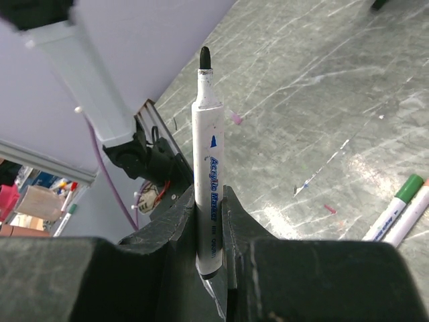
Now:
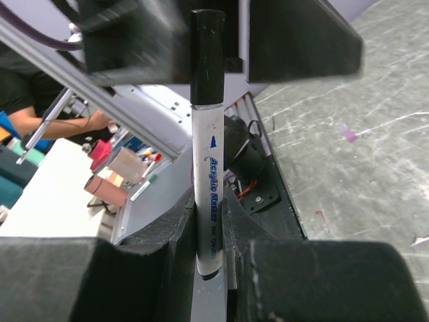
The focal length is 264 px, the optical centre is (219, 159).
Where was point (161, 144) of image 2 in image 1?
[74, 171]
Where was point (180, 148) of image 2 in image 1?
[95, 170]
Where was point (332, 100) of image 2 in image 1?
[219, 92]
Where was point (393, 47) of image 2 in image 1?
[255, 38]
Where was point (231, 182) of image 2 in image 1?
[148, 187]
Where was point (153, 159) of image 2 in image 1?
[70, 189]
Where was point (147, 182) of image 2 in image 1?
[68, 215]
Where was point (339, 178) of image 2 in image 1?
[235, 158]
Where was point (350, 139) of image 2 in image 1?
[238, 122]
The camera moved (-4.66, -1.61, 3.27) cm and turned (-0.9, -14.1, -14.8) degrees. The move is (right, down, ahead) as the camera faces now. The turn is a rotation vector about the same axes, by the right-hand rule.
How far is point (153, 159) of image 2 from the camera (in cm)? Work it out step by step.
Same point in image 1: (70, 189)
Lens distortion: small
Corrected for the turn = (70, 189) rotated by (0.9, 14.1, 14.8) degrees = (144, 155)
Shift in x = 144 − 153 = -9 px, too small to triangulate
Depth ≈ 92.4 cm
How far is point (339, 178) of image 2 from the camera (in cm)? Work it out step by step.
Same point in image 1: (235, 158)
Lens distortion: small
Corrected for the turn = (235, 158) rotated by (0.9, 14.1, 14.8) degrees = (302, 167)
Shift in x = 302 − 339 = -37 px
Pixels from centre = 302 − 219 = 83 px
Depth = (focal length × move right − pixels from centre × move ahead) ÷ shift = (264 × (-4.66) − 83 × 3.27) ÷ (-37) = (-1230.24 − 271.41) ÷ (-37) = -1501.65 ÷ (-37) = 40.6 cm
